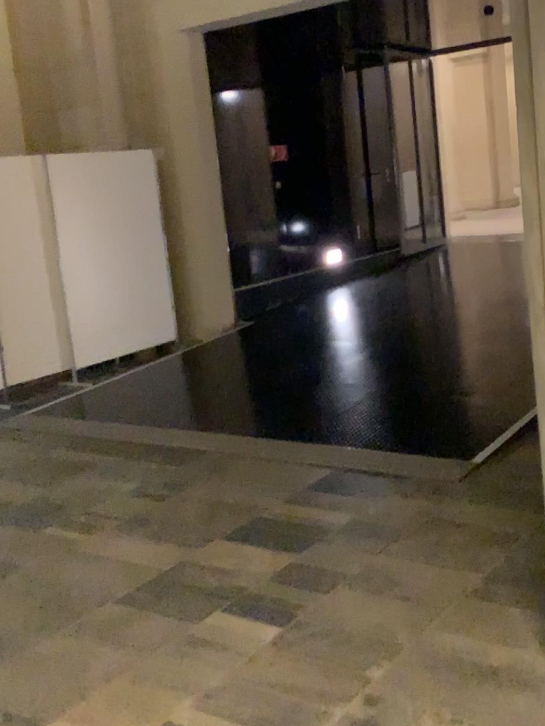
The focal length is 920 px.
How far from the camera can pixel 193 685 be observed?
2988 mm

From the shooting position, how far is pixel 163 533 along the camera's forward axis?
4.30 metres

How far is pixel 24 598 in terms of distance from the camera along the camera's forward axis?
377cm

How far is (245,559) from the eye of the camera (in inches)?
153

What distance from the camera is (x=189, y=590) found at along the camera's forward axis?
145 inches

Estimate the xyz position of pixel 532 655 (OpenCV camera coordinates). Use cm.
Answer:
(81, 90, 290)

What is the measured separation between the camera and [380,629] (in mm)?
3190

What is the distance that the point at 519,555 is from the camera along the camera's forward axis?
3.63m

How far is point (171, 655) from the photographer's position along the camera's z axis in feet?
10.5

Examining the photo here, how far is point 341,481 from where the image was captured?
4722mm
